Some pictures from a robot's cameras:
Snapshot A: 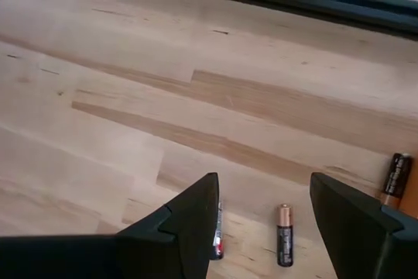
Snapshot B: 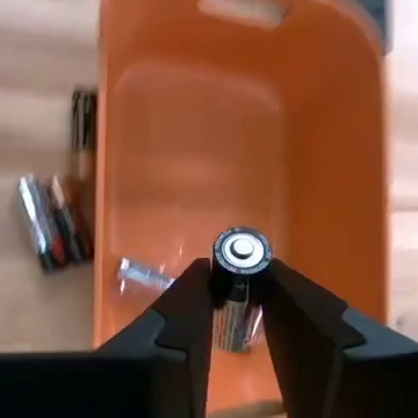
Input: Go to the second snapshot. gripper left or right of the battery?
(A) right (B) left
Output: (A)
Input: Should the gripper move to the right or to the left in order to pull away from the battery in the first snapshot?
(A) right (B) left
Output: (B)
